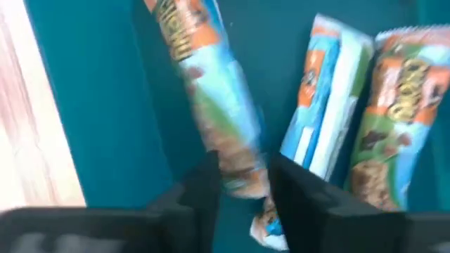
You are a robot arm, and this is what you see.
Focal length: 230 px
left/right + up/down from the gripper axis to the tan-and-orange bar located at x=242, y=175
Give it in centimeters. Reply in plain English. The move is 0.2 centimetres to the left and 0.9 centimetres down.
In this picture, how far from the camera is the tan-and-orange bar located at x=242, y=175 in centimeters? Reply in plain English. Around 11.5 centimetres.
